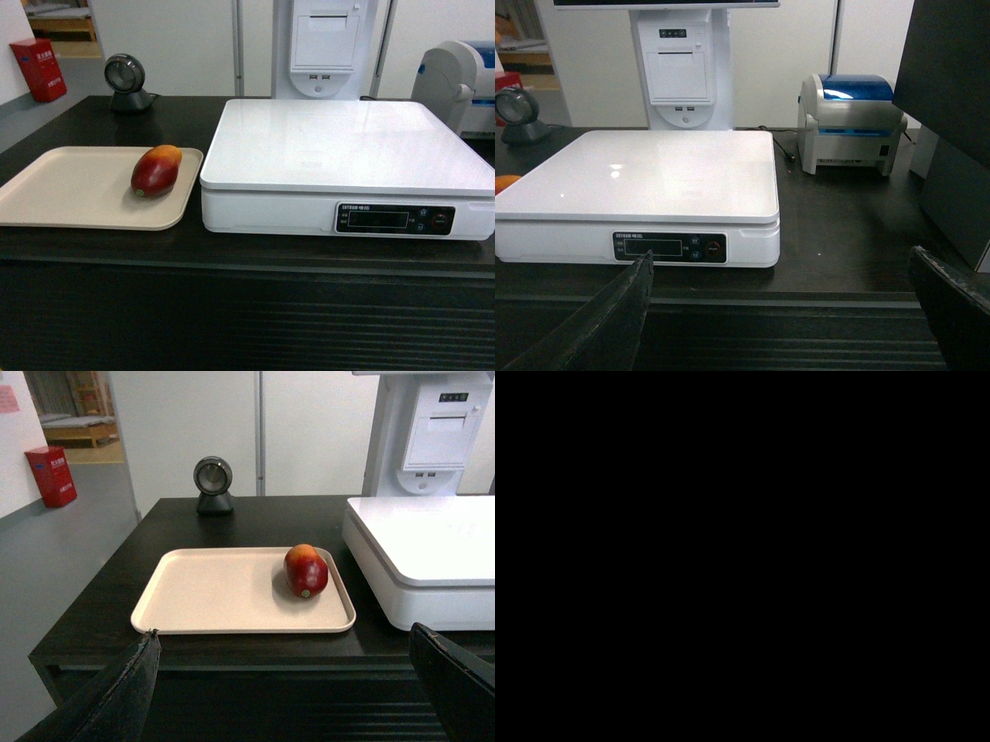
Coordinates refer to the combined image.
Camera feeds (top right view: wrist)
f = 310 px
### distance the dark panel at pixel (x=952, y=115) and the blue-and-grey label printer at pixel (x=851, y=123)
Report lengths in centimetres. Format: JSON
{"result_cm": 21.8}

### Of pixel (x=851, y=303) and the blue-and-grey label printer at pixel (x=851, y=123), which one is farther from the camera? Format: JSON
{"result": "blue-and-grey label printer at pixel (x=851, y=123)"}

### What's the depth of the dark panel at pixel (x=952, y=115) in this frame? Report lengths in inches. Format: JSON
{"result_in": 13.5}

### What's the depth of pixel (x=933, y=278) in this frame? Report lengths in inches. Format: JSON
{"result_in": 3.4}

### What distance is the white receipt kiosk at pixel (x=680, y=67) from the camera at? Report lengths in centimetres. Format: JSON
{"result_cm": 57.0}

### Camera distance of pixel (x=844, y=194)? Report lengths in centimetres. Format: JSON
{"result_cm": 55.6}

